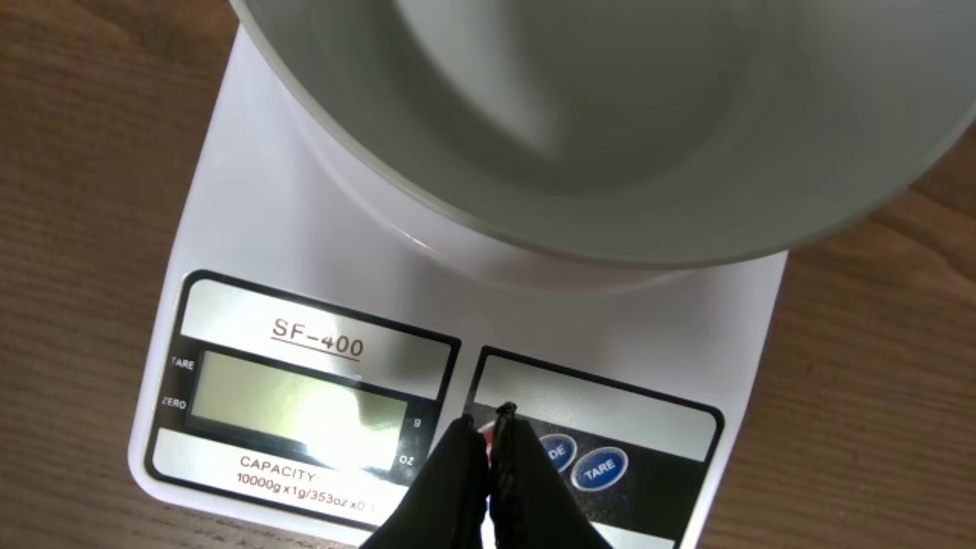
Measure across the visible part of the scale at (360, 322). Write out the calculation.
Physical size ≈ 15.0 cm
Edge pixels: (172, 256), (738, 427)
Size in pixels = √((738 − 172)² + (427 − 256)²) = 591 px
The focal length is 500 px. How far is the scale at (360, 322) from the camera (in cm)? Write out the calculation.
Distance from the camera = focal length × physical size / size in pixels = 500 × 15.0 / 591 = 12.7 cm
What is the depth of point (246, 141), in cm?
11.8
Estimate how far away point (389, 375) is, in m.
0.124
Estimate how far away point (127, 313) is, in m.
0.136
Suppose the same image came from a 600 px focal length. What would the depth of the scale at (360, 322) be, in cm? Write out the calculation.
Distance from the camera = focal length × physical size / size in pixels = 600 × 15.0 / 591 = 15.2 cm
